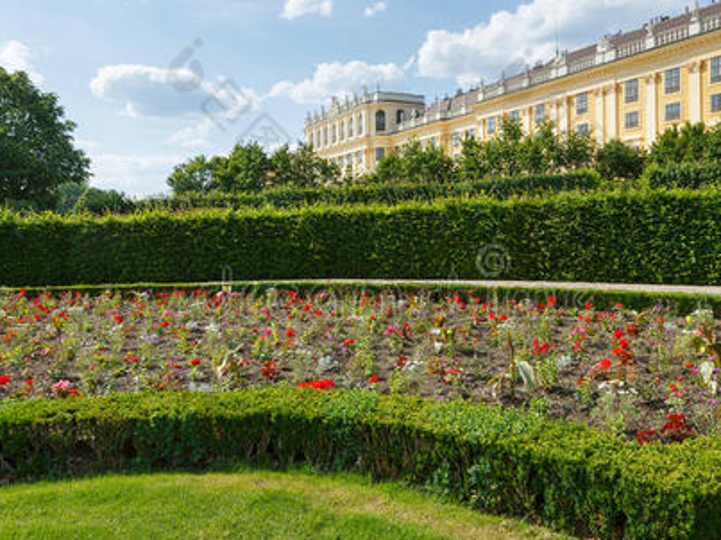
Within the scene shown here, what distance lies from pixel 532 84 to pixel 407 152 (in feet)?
44.3

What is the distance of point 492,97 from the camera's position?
57.0m

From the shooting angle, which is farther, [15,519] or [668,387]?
[668,387]

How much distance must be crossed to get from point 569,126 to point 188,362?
4776 centimetres

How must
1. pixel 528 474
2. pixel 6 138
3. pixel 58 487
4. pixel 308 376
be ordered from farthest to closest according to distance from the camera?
pixel 6 138, pixel 308 376, pixel 58 487, pixel 528 474

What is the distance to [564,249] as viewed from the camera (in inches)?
566

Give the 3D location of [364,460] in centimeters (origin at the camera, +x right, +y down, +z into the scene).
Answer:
(3, 136, 440)

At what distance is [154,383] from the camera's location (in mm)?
6099

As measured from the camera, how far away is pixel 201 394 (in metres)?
5.11

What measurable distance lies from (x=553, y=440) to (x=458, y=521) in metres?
0.76

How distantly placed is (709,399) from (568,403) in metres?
1.10

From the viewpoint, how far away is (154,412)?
4726 mm

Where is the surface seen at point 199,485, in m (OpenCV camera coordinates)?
(-1.09, 1.47, 4.27)

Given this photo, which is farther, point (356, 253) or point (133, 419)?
point (356, 253)

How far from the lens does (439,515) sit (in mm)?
3731

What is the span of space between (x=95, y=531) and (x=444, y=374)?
3382 millimetres

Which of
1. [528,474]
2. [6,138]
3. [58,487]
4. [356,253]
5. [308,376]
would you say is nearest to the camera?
[528,474]

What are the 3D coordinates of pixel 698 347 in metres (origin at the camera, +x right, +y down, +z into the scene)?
(3.34, 0.77, 5.86)

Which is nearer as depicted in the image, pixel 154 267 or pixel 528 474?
pixel 528 474

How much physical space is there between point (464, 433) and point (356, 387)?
2.08m

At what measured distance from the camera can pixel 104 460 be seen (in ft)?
15.5

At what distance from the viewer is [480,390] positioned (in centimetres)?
557

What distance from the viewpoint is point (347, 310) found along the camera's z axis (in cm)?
924
